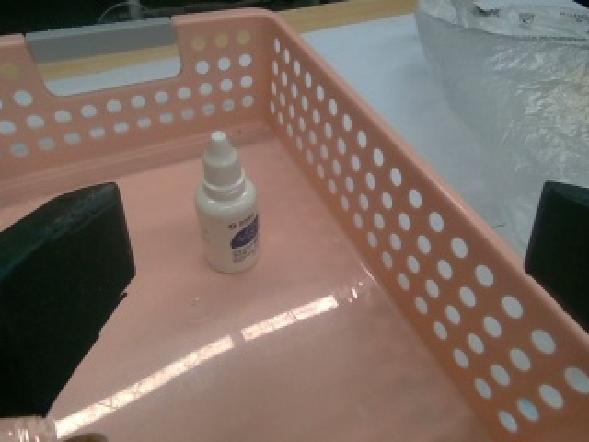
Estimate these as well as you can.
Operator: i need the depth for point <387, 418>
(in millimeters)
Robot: Around 182 mm
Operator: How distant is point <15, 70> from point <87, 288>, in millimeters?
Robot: Around 219 mm
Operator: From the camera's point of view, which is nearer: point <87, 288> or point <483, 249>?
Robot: Point <87, 288>
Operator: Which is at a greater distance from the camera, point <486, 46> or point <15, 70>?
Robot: Point <486, 46>
